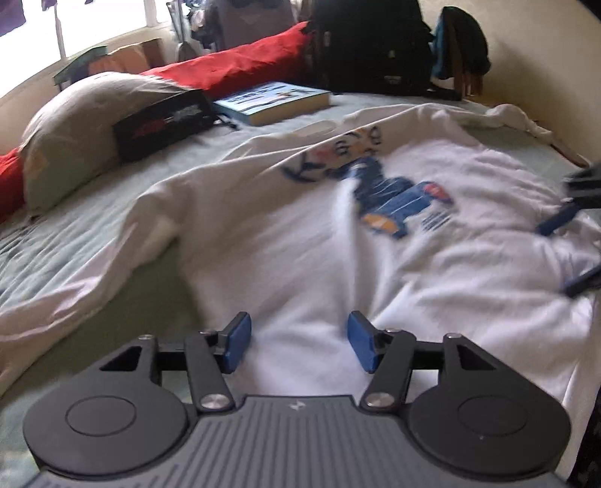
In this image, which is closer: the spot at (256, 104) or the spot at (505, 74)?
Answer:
The spot at (256, 104) is nearer.
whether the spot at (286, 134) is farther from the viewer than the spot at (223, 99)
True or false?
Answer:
False.
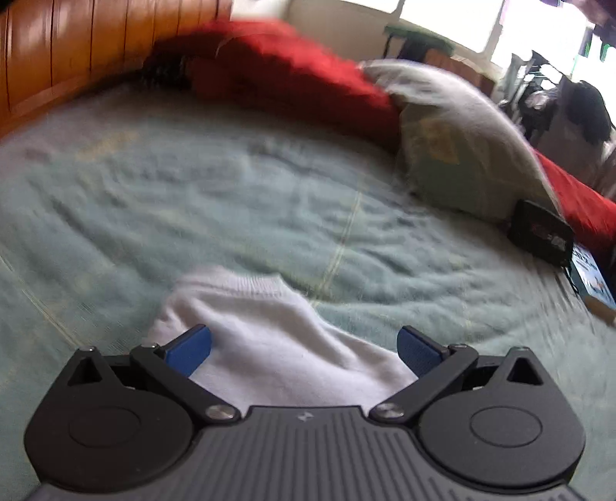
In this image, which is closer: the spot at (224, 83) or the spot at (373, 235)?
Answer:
The spot at (373, 235) is nearer.
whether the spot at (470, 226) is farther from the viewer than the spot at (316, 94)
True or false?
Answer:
False.
